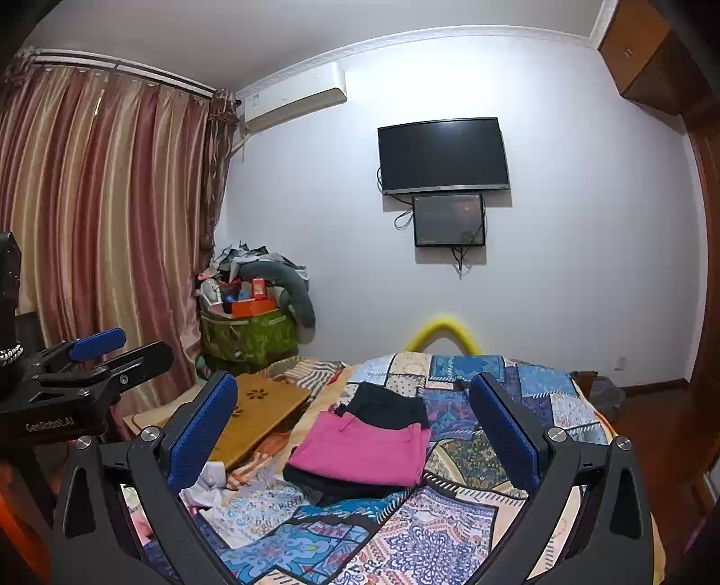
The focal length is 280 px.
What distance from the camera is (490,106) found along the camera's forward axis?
1.211 metres

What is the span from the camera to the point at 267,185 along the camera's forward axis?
192.5cm

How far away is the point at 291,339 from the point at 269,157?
54.55 inches

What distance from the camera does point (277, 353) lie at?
1725mm

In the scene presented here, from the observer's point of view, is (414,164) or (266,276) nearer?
(414,164)

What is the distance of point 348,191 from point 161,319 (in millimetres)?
1445

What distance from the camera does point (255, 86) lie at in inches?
69.04

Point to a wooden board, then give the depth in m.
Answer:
(263, 412), 0.784 m

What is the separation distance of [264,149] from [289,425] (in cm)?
198.5

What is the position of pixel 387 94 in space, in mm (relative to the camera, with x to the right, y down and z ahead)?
(233, -1334, 1445)

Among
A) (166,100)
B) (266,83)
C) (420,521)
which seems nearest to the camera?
(420,521)

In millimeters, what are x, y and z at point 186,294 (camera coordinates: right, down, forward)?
(-1152, -29, 1699)

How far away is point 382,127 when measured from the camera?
143.9cm

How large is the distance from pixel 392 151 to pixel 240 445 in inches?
62.45

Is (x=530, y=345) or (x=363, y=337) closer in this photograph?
(x=530, y=345)

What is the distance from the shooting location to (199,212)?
6.005ft

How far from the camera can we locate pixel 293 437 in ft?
2.117

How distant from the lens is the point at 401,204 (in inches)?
61.32
